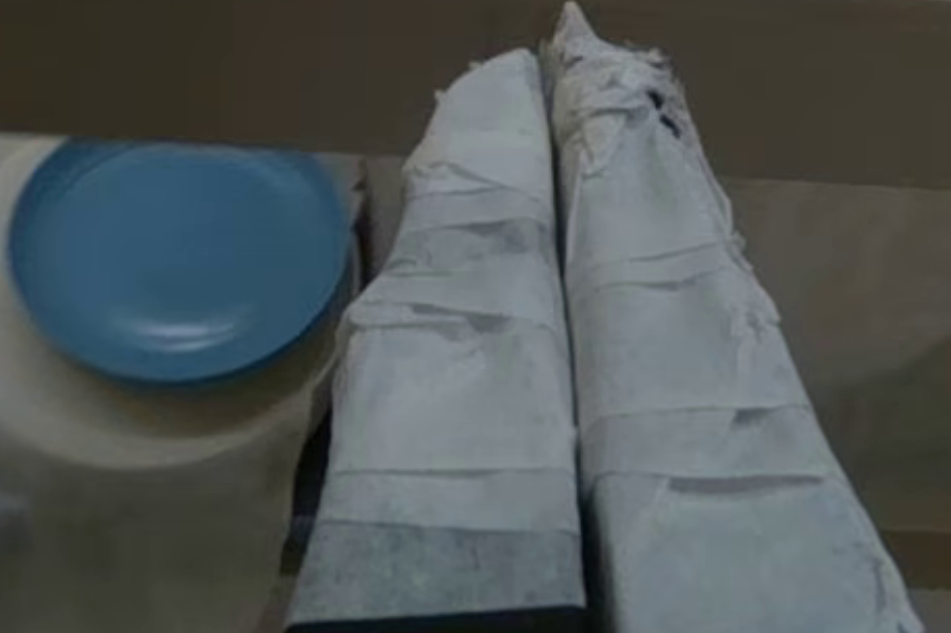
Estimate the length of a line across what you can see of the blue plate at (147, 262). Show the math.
Real span ≈ 19.2 cm
Edges: (8, 258), (341, 269)
Span in pixels = √((341 − 8)² + (269 − 258)²) = 333 px
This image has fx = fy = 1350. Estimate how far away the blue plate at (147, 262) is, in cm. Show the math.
Distance from the camera = focal length × real span ÷ span in pixels = 1350 × 19.2 ÷ 333 = 77.8 cm
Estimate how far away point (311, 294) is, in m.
0.779
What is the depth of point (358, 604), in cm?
7.7
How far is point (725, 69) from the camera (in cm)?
41.5
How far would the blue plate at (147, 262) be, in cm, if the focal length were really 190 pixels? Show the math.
Distance from the camera = focal length × real span ÷ span in pixels = 190 × 19.2 ÷ 333 = 11.0 cm
